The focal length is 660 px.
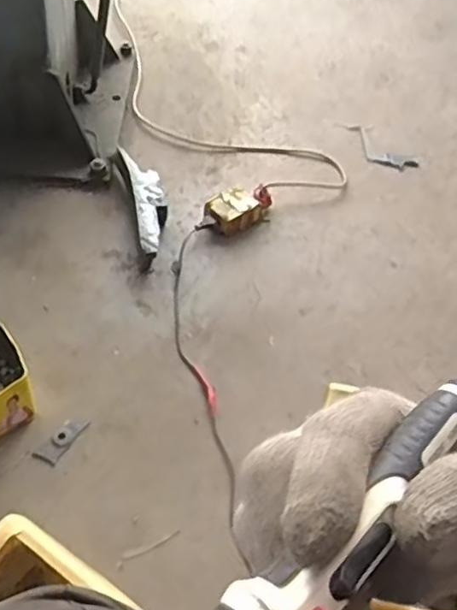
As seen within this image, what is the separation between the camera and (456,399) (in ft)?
0.841

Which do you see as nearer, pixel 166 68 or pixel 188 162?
pixel 188 162

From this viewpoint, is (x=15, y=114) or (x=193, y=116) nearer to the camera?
(x=15, y=114)

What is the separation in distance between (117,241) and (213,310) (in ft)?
0.725

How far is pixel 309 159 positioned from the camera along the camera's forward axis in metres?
1.350

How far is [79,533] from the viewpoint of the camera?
31.75 inches

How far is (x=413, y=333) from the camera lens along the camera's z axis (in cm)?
108.3

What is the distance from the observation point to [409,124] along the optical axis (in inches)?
60.25

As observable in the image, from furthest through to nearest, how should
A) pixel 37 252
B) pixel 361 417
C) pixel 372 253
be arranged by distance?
pixel 372 253 → pixel 37 252 → pixel 361 417

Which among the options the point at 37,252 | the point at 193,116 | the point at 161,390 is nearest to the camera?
the point at 161,390

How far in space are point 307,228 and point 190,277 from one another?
0.840 ft

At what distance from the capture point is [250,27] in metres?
1.718

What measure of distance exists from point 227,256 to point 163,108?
1.528 feet

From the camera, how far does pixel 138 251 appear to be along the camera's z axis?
3.654 ft

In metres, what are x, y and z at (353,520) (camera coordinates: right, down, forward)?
(0.038, 0.067, 0.209)

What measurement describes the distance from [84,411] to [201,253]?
0.361 metres

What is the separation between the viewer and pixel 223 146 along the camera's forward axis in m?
1.365

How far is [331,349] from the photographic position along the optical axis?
1.041m

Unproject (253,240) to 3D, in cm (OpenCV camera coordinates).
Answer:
(4.4, -11.6, 118.4)

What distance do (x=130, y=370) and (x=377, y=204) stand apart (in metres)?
0.614

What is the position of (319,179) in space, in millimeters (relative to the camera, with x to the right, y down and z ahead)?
(180, -251, 1306)

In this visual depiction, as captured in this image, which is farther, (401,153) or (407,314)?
(401,153)

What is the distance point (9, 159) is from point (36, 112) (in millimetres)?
102
